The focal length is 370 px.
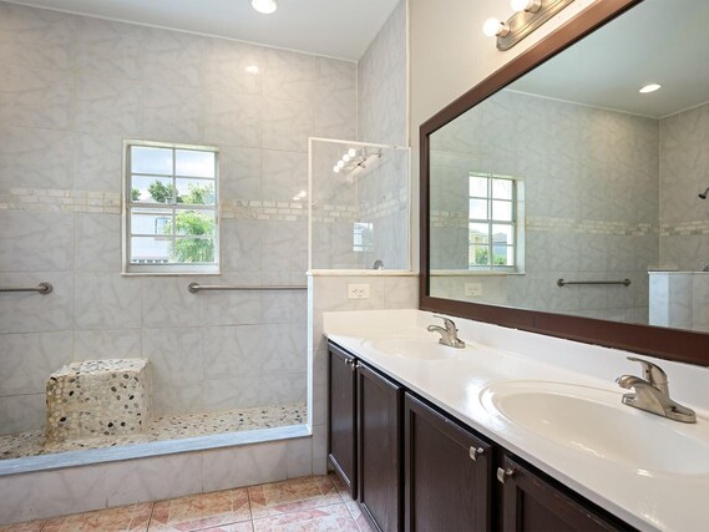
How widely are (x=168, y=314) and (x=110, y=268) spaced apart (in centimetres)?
51

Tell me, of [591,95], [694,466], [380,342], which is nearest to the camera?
[694,466]

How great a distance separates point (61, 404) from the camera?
2216mm

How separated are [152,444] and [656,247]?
7.71 ft

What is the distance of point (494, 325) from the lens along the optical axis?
1.59 meters

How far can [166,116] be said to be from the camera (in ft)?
9.00

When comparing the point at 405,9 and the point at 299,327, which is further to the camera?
the point at 299,327

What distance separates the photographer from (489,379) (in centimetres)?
118

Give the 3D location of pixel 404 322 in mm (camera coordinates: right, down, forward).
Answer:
(288, 326, 2164)

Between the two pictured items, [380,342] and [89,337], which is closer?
[380,342]

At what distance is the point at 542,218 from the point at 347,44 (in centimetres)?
228

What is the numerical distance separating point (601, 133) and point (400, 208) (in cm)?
124

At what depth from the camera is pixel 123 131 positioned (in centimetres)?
265

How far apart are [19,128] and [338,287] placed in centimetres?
242

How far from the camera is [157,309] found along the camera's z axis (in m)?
2.71

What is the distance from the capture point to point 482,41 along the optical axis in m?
1.67

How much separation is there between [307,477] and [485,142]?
1.97 m

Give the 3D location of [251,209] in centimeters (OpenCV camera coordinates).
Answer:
(-82, -44, 292)

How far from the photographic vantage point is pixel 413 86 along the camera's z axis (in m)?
2.30

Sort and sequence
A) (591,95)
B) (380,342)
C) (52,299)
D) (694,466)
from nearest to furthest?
1. (694,466)
2. (591,95)
3. (380,342)
4. (52,299)

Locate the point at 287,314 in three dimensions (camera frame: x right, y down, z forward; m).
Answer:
(-0.55, 0.40, 3.01)

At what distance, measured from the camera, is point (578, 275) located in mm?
1289

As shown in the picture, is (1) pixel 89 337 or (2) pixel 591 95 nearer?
(2) pixel 591 95
